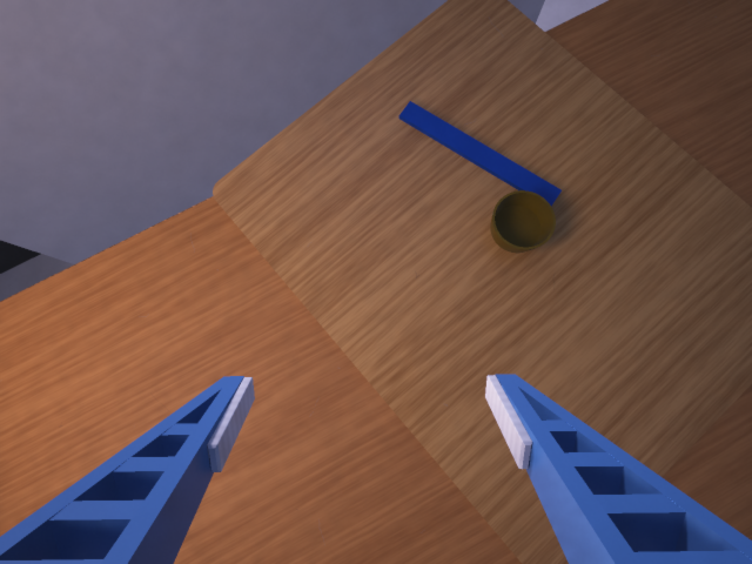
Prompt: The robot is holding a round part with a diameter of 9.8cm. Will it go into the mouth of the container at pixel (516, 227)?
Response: no

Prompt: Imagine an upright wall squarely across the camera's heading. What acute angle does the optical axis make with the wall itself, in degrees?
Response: 12°

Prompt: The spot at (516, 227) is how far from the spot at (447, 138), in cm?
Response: 9.8cm

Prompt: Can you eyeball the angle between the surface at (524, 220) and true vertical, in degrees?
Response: 90°

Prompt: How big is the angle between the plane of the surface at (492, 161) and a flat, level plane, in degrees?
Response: 1°

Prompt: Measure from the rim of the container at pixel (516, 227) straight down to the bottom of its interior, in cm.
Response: 1.9cm

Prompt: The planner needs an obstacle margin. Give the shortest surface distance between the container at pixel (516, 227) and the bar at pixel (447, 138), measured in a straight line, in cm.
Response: 0.9cm

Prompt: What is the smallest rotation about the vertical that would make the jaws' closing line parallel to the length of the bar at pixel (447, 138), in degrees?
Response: 35°

